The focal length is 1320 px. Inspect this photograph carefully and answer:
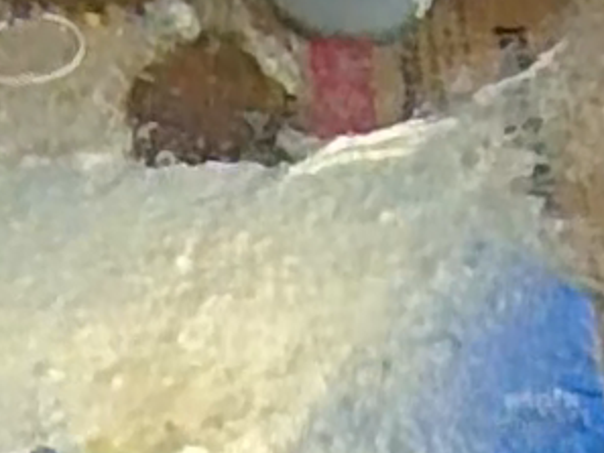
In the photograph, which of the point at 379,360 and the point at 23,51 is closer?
the point at 379,360

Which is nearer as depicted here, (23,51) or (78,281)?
(78,281)

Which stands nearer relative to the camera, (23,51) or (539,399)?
(539,399)

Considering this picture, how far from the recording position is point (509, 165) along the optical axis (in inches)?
22.22

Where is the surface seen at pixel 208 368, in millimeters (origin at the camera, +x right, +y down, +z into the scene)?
(-35, 53, 484)

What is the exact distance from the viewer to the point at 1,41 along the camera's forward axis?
1.991ft

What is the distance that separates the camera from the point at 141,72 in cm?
59.8

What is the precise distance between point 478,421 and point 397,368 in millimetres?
36

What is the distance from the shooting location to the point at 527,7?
0.63 m

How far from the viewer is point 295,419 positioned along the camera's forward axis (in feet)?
1.56

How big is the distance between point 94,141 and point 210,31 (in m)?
0.08

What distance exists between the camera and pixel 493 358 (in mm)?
493

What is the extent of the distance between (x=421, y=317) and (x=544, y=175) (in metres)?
0.10

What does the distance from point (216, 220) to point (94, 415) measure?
0.10 m

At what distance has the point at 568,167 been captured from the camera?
566 mm

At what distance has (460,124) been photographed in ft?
1.90

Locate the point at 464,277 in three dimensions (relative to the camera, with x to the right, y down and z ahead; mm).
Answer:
(64, 20, 516)

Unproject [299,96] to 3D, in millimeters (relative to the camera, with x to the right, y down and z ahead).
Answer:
(-1, -58, 590)

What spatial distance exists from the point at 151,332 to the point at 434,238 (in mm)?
121

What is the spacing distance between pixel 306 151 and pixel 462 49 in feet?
0.33

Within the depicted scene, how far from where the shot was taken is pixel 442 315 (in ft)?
1.65
